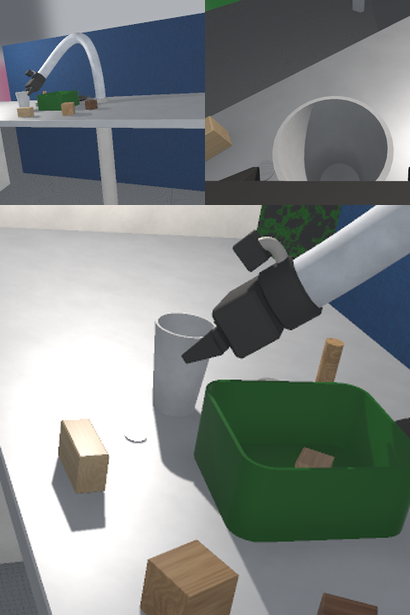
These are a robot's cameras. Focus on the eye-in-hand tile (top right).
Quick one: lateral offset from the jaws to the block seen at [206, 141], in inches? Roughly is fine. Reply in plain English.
The left/right gap between the gripper fingers and the block seen at [206, 141] measures 6 inches left.
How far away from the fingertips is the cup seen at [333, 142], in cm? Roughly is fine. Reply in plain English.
From the end effector fingertips to the cup seen at [333, 142] it is 5 centimetres.
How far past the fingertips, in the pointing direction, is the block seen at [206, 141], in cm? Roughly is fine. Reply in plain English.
To be level with the block seen at [206, 141], the gripper must still advance 8 centimetres.
